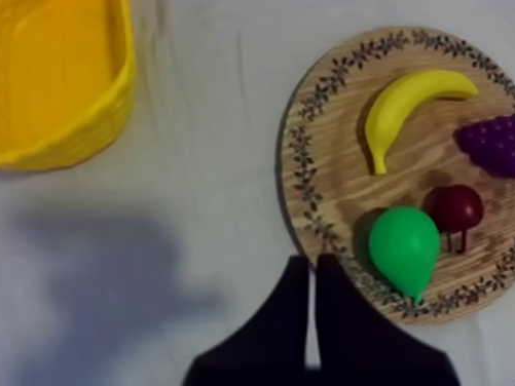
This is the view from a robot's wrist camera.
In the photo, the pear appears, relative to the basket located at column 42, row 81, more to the right.
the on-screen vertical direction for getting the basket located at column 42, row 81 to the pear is down
